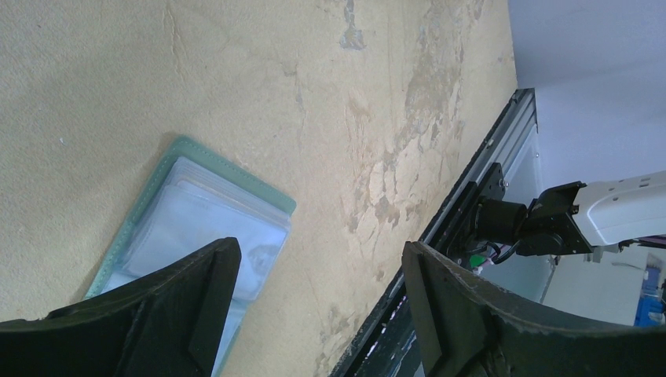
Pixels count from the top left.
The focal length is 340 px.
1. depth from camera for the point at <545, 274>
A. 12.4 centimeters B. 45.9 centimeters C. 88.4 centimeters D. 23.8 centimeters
C.
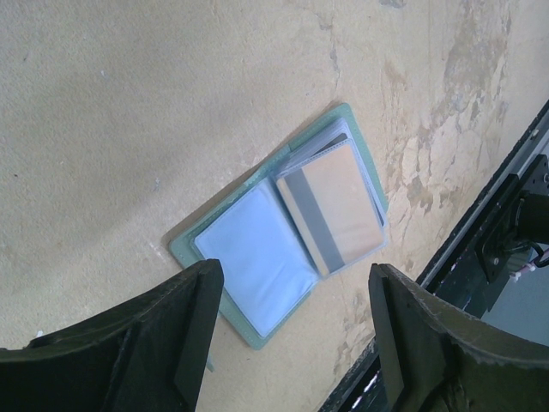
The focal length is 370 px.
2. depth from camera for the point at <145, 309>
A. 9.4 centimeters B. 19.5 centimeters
A.
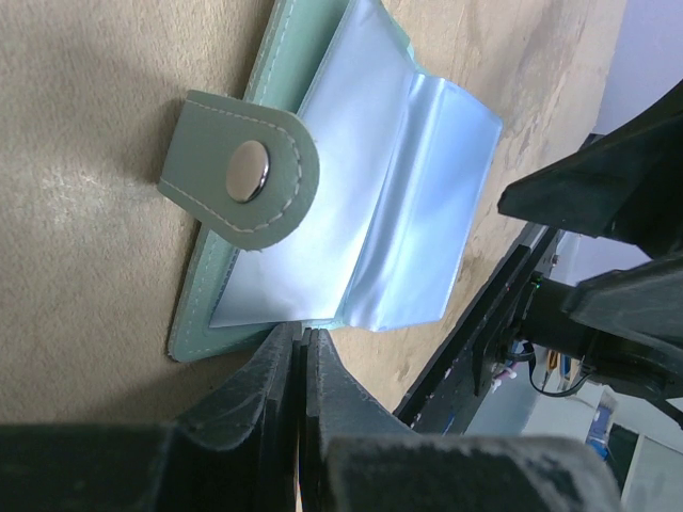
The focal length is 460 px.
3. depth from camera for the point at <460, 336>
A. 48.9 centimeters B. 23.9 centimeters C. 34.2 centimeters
C.
